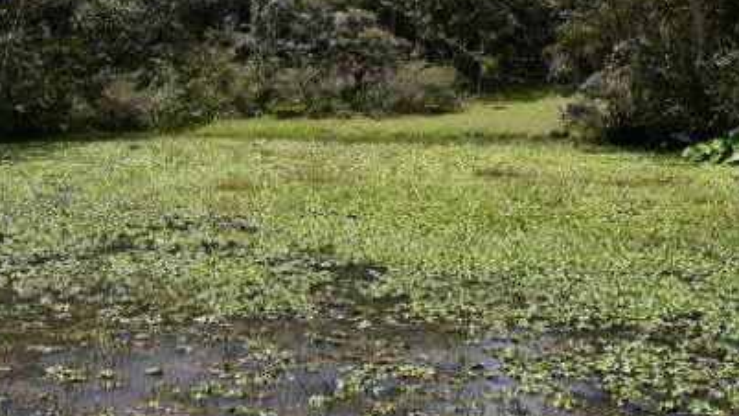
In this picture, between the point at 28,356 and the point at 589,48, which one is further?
the point at 589,48

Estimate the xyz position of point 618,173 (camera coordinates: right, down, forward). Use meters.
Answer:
(4.70, -0.65, 19.69)

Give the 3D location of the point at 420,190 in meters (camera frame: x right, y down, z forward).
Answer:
(0.86, -0.30, 17.61)

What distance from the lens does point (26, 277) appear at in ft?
37.8

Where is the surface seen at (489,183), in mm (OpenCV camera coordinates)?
(2121, -445, 18242)

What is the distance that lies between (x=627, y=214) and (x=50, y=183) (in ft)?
32.9

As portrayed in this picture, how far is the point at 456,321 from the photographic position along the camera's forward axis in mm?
10180

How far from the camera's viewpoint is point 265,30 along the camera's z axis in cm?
3335

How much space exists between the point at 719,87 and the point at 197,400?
17.7 m

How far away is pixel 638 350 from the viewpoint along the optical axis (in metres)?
9.35

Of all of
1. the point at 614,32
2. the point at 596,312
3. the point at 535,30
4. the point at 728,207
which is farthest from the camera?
the point at 535,30

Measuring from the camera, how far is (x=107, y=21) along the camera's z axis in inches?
1205

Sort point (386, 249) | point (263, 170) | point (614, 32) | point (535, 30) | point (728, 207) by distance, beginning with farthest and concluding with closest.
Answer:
point (535, 30) > point (614, 32) > point (263, 170) > point (728, 207) > point (386, 249)

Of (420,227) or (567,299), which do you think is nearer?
(567,299)

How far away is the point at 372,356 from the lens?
30.0 feet

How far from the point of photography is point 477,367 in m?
8.89

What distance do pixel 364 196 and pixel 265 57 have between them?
1654 centimetres

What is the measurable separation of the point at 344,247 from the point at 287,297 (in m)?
2.45

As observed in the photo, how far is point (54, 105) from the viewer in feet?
88.9

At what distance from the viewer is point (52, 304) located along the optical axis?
10.5m

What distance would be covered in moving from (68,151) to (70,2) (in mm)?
8243

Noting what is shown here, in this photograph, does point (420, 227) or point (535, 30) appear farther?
point (535, 30)

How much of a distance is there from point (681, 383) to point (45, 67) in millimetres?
22909
